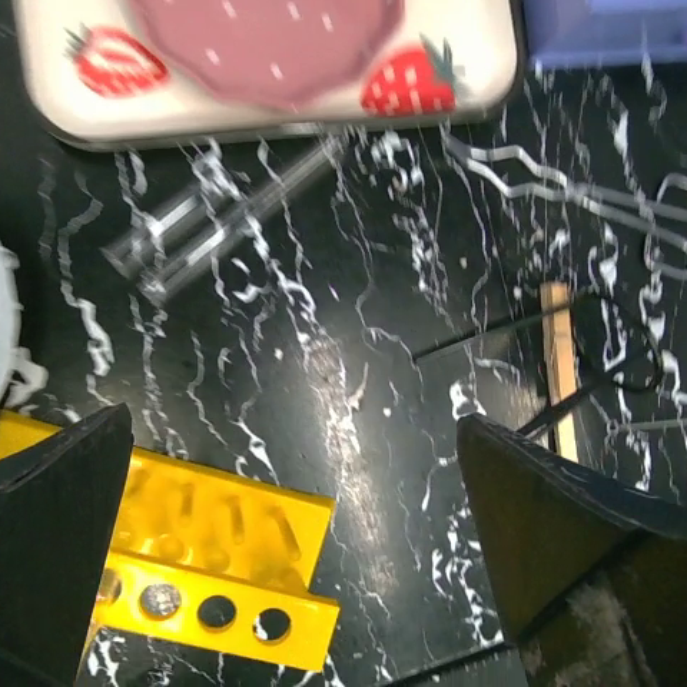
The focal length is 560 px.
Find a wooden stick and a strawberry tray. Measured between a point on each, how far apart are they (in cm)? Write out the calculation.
Wooden stick: pixel (554, 294), depth: about 41.2 cm
Strawberry tray: pixel (122, 72), depth: about 37.5 cm
Gap in the image plane: about 34.2 cm
Depth gap = 41.2 - 37.5 = 3.7 cm
Distance = sqrt(gap in the image plane^2 + depth gap^2) = sqrt(34.2^2 + 3.7^2) = 34.4 cm
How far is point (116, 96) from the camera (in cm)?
37.4
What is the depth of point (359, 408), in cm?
40.7
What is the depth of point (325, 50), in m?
0.387
